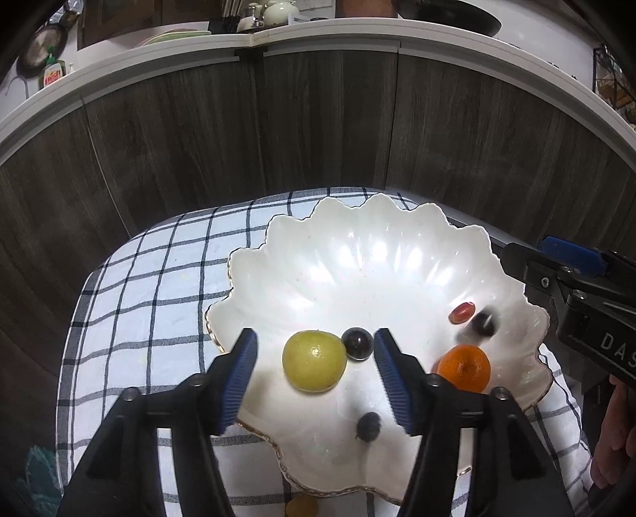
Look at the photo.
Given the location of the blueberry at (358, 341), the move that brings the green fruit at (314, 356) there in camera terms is 3.5 cm right, 0.1 cm up and 2.8 cm forward.
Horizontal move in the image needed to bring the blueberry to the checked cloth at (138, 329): left.
